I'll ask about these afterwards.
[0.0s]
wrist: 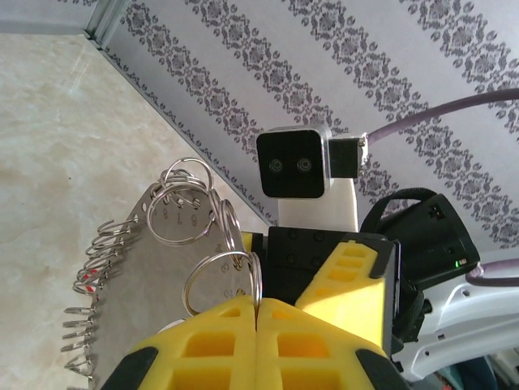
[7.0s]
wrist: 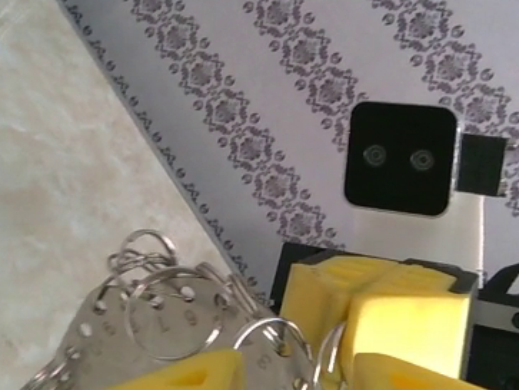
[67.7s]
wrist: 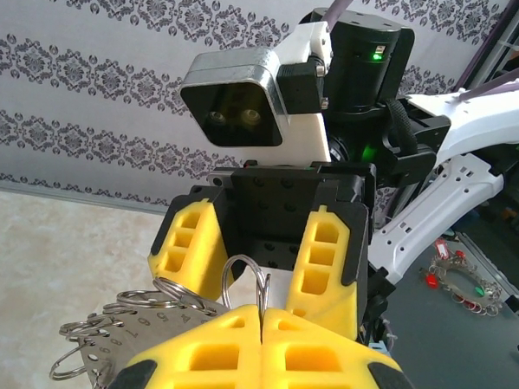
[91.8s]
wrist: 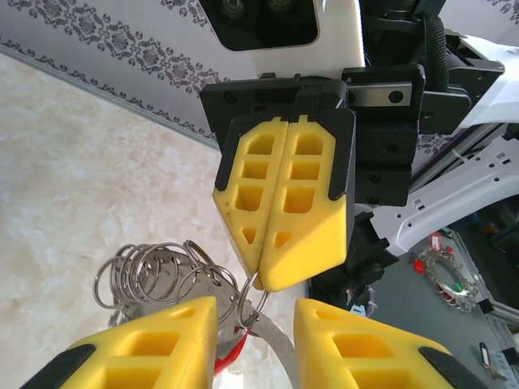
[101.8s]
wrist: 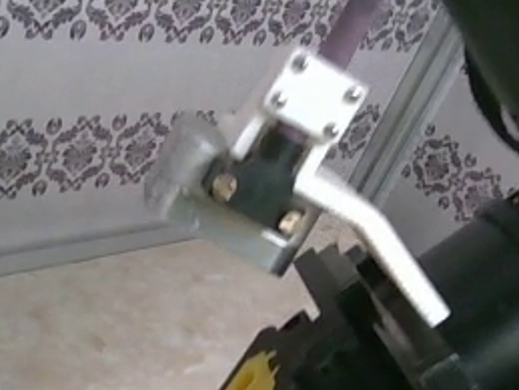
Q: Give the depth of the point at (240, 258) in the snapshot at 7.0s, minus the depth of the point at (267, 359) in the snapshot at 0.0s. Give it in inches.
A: 28.5 inches
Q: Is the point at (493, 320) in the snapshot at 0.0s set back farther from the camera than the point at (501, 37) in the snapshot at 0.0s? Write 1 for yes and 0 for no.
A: 0
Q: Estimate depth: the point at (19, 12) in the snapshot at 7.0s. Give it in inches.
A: 24.7 inches
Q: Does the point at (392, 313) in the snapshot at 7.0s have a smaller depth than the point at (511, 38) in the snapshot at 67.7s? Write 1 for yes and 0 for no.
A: 1
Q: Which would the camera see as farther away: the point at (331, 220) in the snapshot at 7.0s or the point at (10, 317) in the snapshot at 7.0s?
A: the point at (331, 220) in the snapshot at 7.0s
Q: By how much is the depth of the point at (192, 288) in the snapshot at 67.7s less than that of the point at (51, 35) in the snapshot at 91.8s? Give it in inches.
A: 17.2 inches
